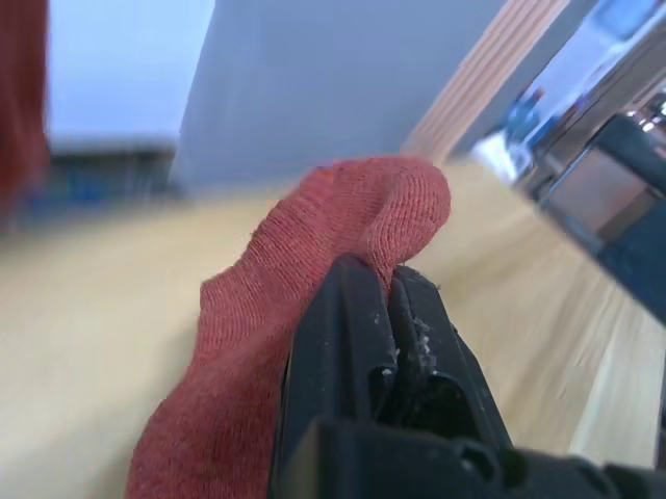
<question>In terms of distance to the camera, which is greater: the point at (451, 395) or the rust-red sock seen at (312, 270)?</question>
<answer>rust-red sock seen at (312, 270)</answer>
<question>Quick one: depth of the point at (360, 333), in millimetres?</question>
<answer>65</answer>
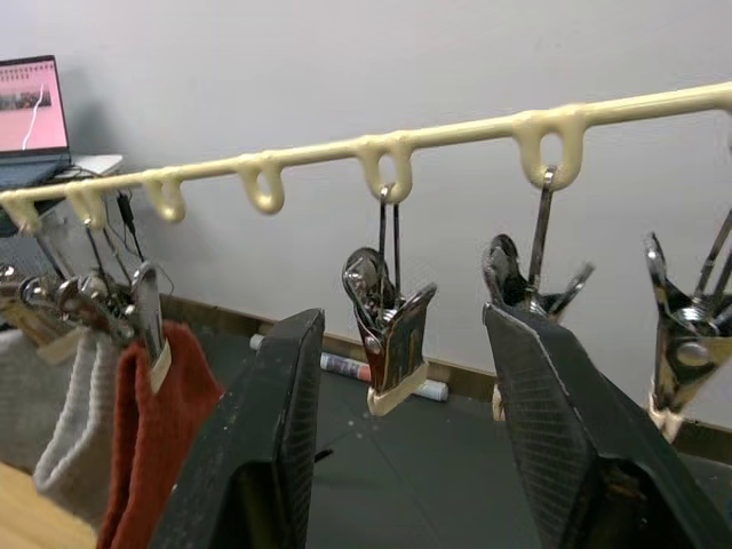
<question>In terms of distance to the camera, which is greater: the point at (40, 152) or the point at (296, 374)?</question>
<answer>point at (40, 152)</answer>
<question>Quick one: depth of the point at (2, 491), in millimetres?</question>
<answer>311</answer>
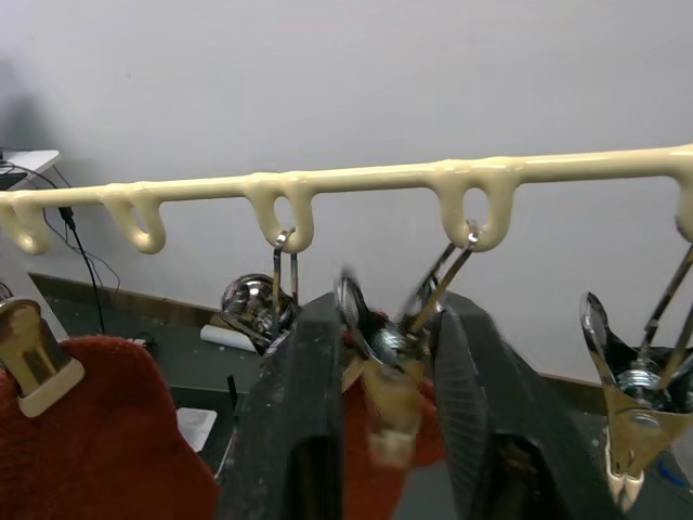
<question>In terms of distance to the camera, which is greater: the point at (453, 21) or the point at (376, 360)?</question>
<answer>point at (453, 21)</answer>
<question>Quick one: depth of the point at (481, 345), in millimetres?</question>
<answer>76</answer>
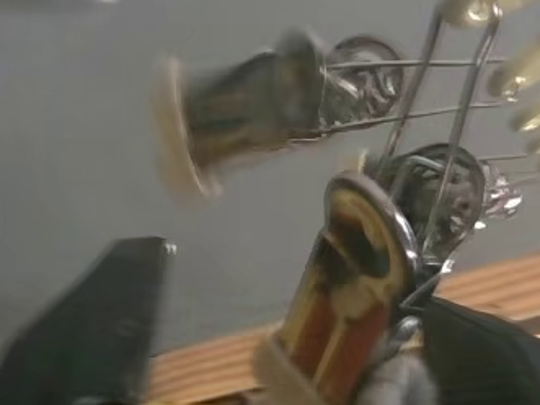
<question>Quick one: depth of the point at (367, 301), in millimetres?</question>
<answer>96</answer>
